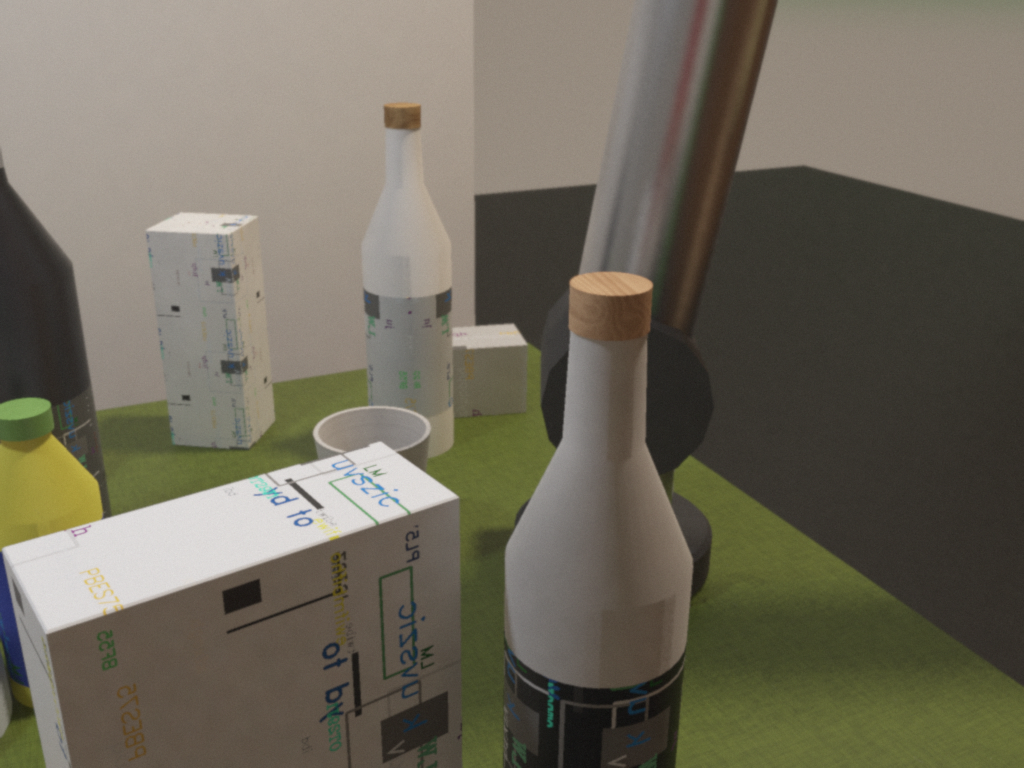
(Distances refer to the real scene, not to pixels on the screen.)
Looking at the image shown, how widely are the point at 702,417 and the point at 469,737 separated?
0.240m

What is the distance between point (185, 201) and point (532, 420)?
47.8 centimetres

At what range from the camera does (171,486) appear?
0.866m

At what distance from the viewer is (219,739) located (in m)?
0.379

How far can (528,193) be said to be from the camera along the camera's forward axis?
5.729m

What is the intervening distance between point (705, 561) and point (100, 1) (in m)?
0.821

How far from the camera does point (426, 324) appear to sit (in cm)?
87.3

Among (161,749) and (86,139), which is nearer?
(161,749)

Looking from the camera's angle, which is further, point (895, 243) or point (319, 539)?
point (895, 243)

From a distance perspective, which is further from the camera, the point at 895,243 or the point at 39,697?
the point at 895,243

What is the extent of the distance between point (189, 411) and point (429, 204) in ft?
0.942

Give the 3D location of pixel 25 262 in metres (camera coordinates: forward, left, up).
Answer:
(0.603, 0.283, 0.071)

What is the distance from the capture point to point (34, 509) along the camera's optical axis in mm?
564

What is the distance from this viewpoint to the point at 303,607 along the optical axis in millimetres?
383

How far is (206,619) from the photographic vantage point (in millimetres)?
360

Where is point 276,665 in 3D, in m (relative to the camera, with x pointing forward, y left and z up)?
(0.384, 0.087, -0.104)

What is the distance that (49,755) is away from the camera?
392 millimetres
